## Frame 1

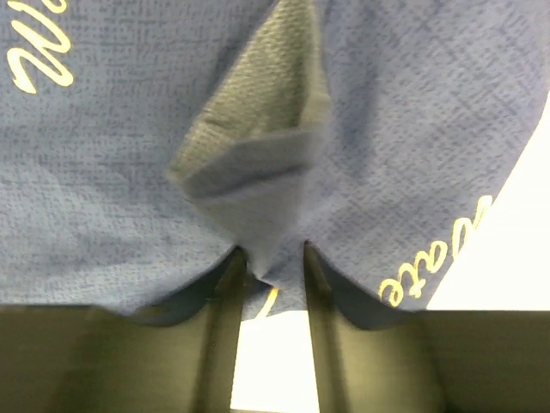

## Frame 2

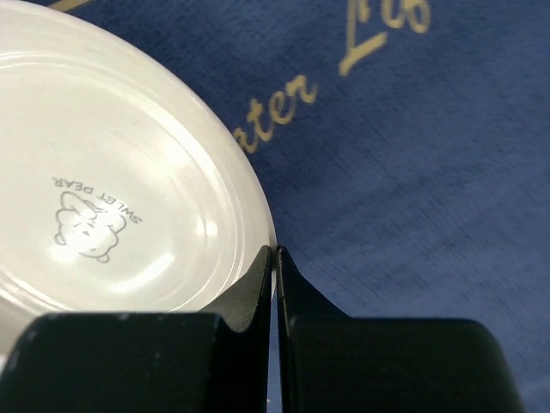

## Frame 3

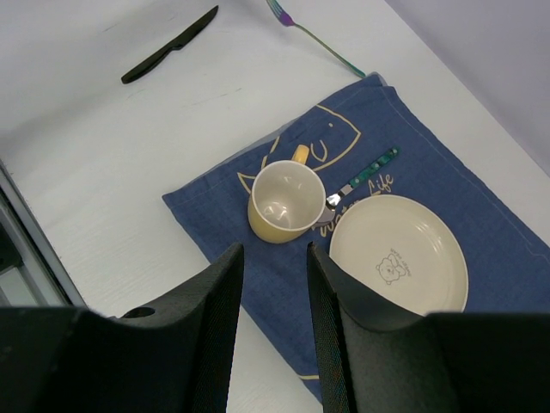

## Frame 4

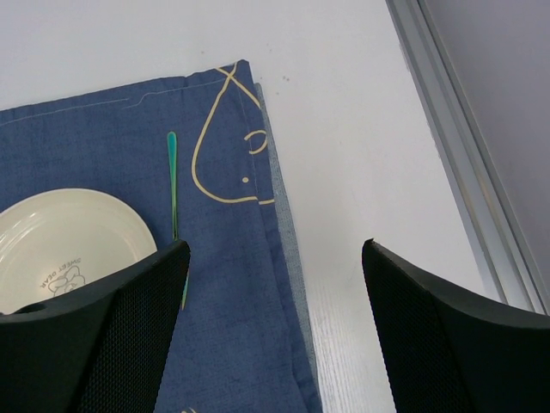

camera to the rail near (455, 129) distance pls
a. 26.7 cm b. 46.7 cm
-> b
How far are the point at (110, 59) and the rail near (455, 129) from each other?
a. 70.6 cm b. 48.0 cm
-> b
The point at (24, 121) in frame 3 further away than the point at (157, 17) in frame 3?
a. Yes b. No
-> b
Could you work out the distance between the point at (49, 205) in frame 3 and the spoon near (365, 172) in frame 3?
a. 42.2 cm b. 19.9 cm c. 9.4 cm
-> a
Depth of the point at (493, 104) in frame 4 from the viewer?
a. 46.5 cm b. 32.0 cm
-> a
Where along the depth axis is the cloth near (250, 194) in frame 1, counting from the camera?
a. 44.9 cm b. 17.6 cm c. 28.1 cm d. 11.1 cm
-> b
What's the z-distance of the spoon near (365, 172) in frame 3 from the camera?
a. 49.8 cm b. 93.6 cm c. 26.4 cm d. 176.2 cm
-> a
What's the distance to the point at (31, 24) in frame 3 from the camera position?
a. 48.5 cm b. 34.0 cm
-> a
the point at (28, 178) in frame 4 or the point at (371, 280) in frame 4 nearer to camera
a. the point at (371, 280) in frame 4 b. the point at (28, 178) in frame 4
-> a
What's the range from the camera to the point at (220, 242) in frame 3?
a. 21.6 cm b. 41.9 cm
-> b
